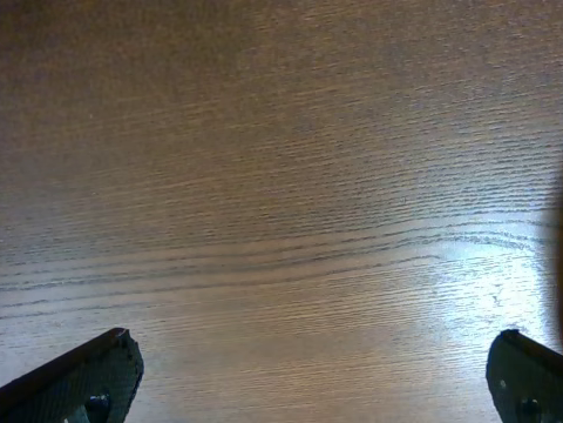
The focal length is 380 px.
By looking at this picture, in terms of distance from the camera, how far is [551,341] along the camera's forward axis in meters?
0.230

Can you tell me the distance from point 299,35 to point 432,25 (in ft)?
0.204

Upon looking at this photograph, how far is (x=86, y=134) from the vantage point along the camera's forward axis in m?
0.208

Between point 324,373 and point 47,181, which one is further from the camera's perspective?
point 324,373

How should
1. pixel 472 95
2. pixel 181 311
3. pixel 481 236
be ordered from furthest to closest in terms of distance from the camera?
pixel 181 311 > pixel 481 236 > pixel 472 95

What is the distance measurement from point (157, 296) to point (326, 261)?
0.107m

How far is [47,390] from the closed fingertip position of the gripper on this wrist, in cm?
5.4

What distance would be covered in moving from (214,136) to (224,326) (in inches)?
4.75

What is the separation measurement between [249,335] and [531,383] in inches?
7.62

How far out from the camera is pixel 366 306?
23.2 cm

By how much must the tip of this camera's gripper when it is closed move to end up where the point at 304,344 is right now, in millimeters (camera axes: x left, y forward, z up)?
(-8, 152, -52)

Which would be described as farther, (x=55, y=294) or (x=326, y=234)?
(x=55, y=294)

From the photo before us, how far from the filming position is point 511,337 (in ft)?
0.273

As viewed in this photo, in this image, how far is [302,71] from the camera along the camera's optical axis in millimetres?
185

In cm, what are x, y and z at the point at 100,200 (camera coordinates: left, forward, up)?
(10.1, 22.1, 0.6)

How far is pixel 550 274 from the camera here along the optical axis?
0.212m

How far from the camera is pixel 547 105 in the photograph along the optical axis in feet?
0.587

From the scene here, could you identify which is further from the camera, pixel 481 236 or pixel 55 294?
pixel 55 294

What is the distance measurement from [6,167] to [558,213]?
0.306 metres

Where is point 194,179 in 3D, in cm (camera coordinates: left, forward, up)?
(4.7, 21.1, 1.8)

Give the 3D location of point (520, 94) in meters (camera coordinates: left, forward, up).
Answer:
(-0.118, 0.178, 0.058)

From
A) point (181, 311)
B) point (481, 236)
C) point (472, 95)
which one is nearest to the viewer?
point (472, 95)

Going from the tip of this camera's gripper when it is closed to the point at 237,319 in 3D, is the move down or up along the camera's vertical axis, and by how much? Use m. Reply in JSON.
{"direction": "down", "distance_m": 0.033}

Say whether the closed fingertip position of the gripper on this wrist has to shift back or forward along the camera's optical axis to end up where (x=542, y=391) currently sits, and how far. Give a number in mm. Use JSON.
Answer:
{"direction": "back", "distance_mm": 24}

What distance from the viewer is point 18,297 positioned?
25.3 centimetres

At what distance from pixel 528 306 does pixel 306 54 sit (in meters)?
0.197

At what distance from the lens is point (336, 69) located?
183mm
